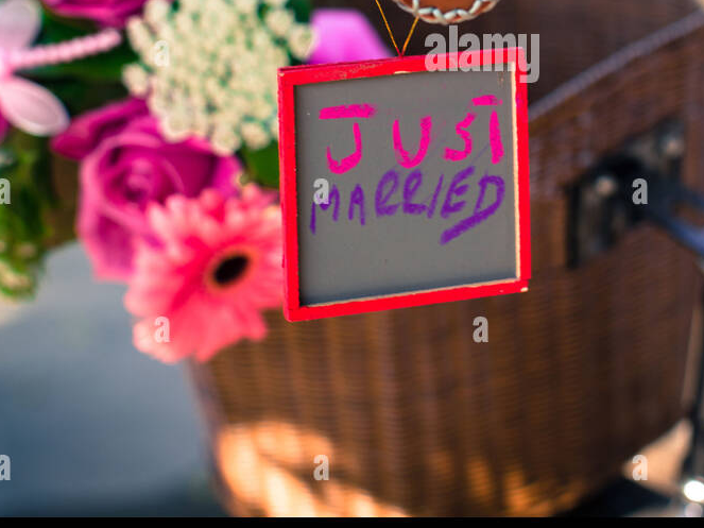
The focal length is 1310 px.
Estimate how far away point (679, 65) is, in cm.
63.4
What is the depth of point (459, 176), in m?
0.44
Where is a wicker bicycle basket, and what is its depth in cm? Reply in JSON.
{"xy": [546, 336], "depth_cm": 63.7}
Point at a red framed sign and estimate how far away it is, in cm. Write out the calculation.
Position in the image: (405, 181)
Opposite edges: (287, 317), (518, 48)
Span in pixels = sqrt((518 - 287)**2 + (317 - 48)**2) = 355 px
Physical span ~ 11.8 cm
Distance = focal length * physical span / span in pixels = 1310 * 11.8 / 355 = 43.5 cm
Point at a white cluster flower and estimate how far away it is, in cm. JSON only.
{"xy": [216, 56], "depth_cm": 53.3}
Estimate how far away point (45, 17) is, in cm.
56.7
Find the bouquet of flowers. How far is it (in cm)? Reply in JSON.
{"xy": [93, 106], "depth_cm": 57.5}
